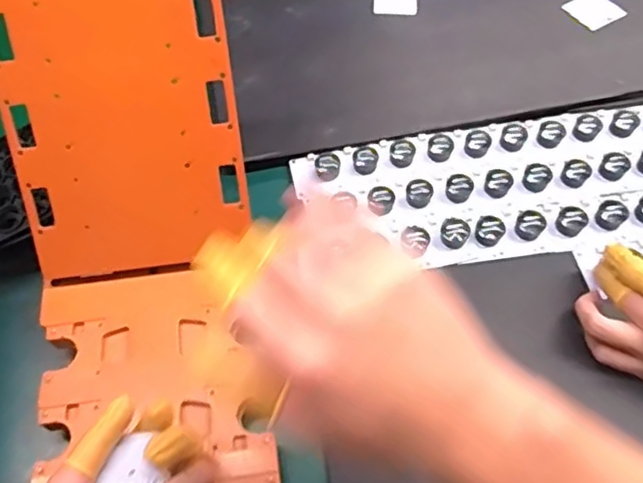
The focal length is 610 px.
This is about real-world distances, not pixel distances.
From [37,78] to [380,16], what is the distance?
0.374 meters

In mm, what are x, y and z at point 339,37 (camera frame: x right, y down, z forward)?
(18, -214, 623)

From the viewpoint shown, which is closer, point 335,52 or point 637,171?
point 637,171

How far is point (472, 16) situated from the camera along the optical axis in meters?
0.634

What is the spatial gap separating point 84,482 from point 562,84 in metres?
0.533

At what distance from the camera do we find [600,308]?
47.6cm

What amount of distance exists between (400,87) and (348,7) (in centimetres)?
11.0

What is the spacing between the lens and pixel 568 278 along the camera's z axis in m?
0.497

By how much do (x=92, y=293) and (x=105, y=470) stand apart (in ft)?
0.503

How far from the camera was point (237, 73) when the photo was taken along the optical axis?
1.916 feet

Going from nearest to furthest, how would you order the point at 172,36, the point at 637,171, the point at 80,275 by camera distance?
the point at 172,36
the point at 80,275
the point at 637,171

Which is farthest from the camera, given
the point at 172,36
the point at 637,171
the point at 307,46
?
the point at 307,46

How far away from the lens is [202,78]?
406 mm

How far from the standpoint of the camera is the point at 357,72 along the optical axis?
609 millimetres

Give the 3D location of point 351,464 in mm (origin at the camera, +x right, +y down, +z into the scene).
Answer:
(19, 150, 427)

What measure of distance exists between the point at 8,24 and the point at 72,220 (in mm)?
140

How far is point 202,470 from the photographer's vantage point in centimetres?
34.7

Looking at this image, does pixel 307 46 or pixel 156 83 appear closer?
pixel 156 83

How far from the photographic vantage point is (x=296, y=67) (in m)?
0.602

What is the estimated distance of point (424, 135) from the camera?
1.819ft

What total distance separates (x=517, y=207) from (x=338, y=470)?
262 mm

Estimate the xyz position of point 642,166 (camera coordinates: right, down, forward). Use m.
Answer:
(0.275, -0.067, 0.540)
